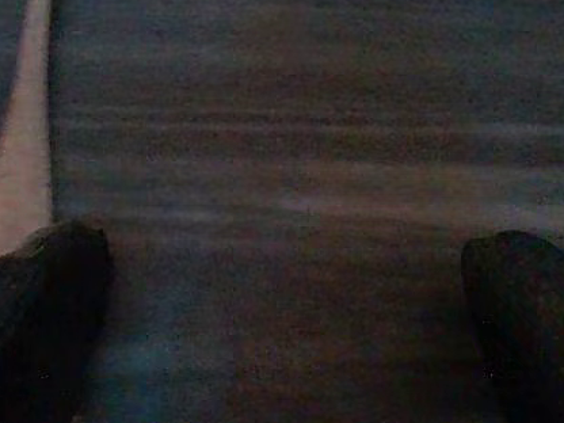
Q1. Depth ordering question: the point at (140, 415) in front of the point at (23, 44) relative to the camera?
A1. yes

Q2. Depth ordering question: the point at (68, 351) in front of the point at (494, 76) relative to the camera?
A2. yes

Q3. Depth ordering question: the point at (509, 39) in front of the point at (388, 105) relative to the camera?
A3. no

Q4. How far away from the viewer does the point at (46, 128) sit? I need it in centimeters.
A4. 12.2 centimeters

Q5. If you stretched a string from the point at (494, 76) straight to the point at (23, 44), how long would it be? I need it in centimeters.
A5. 12.4 centimeters

